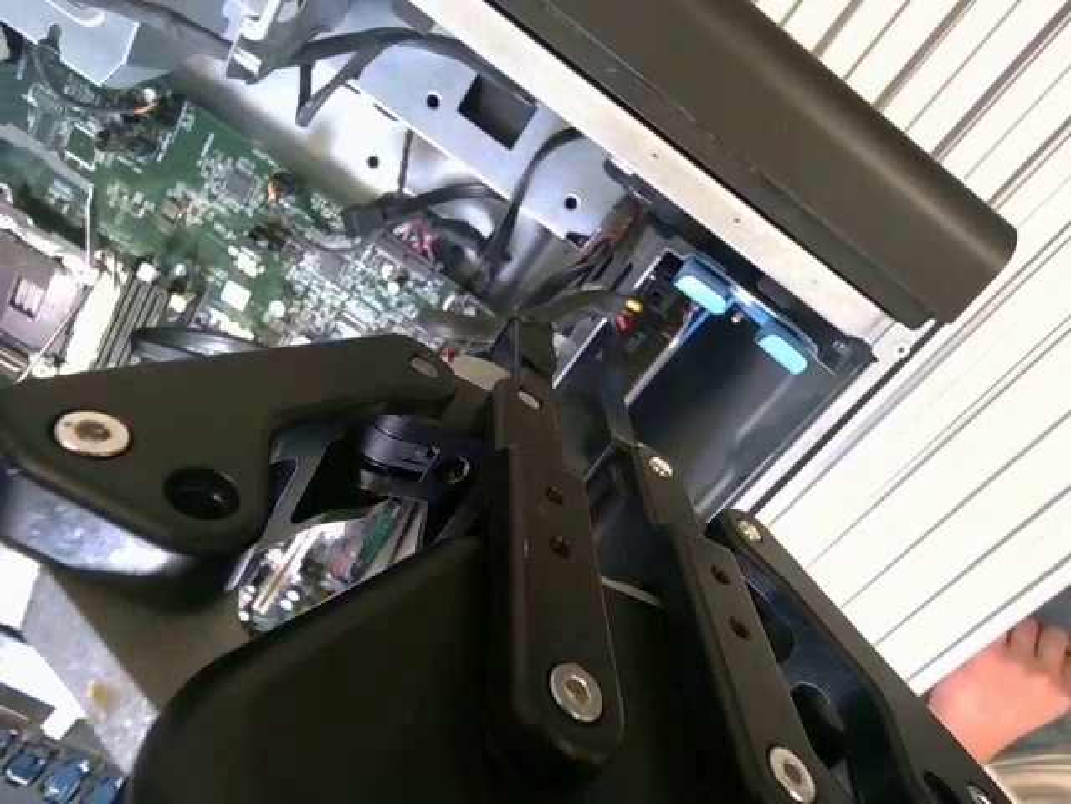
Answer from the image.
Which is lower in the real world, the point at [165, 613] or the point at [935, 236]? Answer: It's the point at [935, 236].
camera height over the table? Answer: The camera is at 13.5 inches.
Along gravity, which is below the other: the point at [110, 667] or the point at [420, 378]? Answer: It's the point at [420, 378].
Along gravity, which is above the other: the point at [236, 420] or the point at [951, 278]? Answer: The point at [236, 420] is higher.
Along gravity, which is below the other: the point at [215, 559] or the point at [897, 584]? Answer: The point at [897, 584] is lower.
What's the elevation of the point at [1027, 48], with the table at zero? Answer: Its height is 0.0 inches.
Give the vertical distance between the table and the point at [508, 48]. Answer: Its height is 6.3 inches.
